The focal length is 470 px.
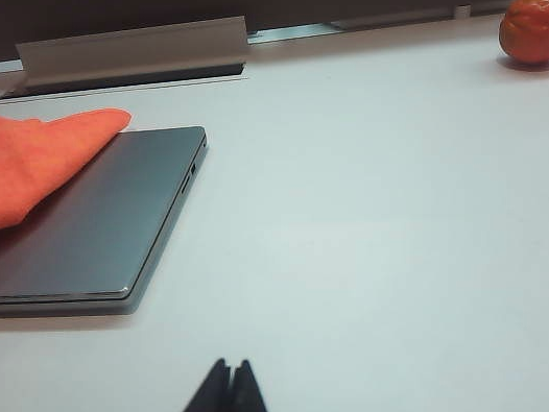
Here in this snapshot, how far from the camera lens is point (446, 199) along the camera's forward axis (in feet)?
1.164

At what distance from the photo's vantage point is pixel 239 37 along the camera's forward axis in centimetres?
70.5

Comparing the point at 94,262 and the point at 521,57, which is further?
the point at 521,57

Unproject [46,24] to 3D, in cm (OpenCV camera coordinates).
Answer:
(-36.1, -28.8, 75.3)

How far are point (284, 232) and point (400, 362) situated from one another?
5.23 inches

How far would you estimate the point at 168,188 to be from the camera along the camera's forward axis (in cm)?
38.9

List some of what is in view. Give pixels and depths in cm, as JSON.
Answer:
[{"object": "laptop", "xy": [96, 218], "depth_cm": 36.8}, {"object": "orange ball", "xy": [539, 26], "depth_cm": 49.4}, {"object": "rag", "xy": [12, 166], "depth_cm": 39.3}]

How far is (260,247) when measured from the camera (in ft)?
1.117

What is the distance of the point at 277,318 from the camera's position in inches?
11.24

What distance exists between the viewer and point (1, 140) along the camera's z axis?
0.420 metres

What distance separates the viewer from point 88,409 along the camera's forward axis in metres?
0.253

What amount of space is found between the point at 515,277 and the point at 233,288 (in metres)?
0.173

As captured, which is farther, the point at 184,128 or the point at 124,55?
the point at 124,55

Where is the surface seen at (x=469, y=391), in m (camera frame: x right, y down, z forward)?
(0.094, 0.089, 0.231)

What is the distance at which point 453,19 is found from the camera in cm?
71.2

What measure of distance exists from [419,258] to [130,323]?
18.8cm

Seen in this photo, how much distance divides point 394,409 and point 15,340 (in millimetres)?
231

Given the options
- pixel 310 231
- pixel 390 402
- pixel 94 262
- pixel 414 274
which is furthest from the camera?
pixel 310 231
